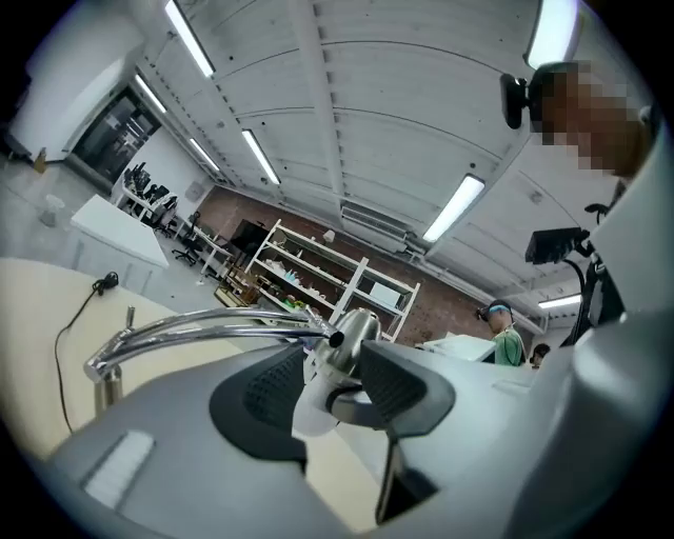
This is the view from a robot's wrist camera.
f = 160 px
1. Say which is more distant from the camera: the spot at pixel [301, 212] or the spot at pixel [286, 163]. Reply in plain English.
The more distant is the spot at pixel [301, 212].
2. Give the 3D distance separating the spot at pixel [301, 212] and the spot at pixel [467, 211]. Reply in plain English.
Approximately 3.50 m.
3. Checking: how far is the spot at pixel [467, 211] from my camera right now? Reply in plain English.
Close to 1.49 m.
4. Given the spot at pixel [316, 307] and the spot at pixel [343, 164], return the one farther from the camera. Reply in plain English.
The spot at pixel [316, 307] is further.
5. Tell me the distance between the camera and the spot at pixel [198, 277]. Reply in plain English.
Somewhere near 2.85 m.
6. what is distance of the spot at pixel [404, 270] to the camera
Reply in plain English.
I'd estimate 3.20 m.
